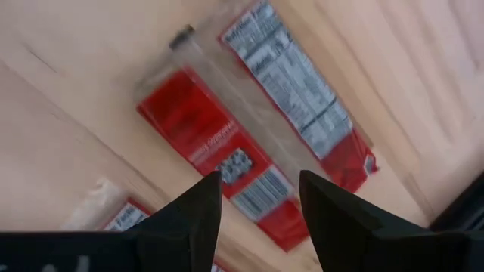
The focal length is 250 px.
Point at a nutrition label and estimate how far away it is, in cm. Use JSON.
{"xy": [262, 44], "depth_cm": 14.9}
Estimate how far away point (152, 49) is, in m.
0.147
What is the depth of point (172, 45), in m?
0.149
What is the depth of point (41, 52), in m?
0.134
